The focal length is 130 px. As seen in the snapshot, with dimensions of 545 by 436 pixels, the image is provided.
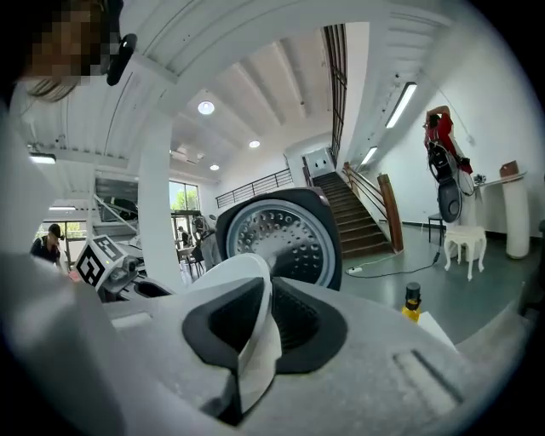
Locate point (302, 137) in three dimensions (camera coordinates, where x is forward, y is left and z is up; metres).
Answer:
(5.517, -1.556, 3.659)

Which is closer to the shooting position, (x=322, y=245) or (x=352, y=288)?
(x=322, y=245)

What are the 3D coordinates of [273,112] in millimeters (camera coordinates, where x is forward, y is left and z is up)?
(4764, -161, 4422)

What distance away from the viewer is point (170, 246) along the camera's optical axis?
3.085 feet

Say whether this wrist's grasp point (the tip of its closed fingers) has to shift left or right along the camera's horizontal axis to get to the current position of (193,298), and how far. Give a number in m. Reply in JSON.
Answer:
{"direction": "left", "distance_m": 0.037}

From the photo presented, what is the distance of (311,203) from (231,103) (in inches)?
221.61

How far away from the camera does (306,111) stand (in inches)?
189.67

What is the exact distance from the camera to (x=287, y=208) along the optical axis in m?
0.227

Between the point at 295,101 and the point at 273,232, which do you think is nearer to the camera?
the point at 273,232

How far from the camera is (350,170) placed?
3399 millimetres

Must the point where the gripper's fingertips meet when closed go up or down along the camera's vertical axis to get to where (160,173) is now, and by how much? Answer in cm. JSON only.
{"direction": "up", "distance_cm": 43.7}

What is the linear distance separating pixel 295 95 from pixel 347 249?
18.842ft

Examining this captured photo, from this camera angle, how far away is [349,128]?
7.109ft

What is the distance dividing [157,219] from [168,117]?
119.4 centimetres

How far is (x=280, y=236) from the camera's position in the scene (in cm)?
24.6

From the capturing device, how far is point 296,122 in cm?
538.0

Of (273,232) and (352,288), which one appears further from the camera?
(352,288)

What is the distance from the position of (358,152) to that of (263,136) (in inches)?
185.57

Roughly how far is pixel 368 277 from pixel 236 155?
7534mm

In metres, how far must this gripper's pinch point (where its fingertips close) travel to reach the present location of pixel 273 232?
0.146

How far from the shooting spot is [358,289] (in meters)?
1.204

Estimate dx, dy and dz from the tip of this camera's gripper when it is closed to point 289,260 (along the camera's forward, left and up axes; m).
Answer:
(0.140, -0.045, -0.039)

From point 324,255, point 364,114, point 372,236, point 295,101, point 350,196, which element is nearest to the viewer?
point 324,255

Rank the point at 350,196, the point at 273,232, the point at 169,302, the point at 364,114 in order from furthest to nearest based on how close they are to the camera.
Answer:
1. the point at 350,196
2. the point at 364,114
3. the point at 273,232
4. the point at 169,302

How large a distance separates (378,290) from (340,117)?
3.804m

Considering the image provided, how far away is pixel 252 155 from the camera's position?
21.184 ft

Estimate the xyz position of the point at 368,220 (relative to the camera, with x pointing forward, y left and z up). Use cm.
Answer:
(243.5, -216.4, -13.3)
